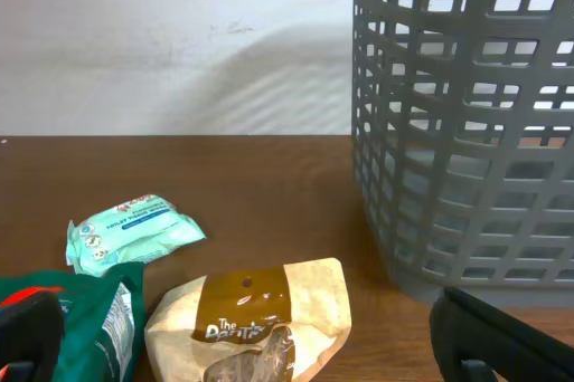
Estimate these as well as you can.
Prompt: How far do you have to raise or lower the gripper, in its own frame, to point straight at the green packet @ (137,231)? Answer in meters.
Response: 0.122m down

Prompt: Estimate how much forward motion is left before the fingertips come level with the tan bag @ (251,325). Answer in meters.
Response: roughly 0.105m

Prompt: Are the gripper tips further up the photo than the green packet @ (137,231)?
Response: no

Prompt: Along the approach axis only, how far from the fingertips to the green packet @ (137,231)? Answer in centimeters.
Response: roughly 21.7cm

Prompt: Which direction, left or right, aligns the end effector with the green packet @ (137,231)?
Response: left

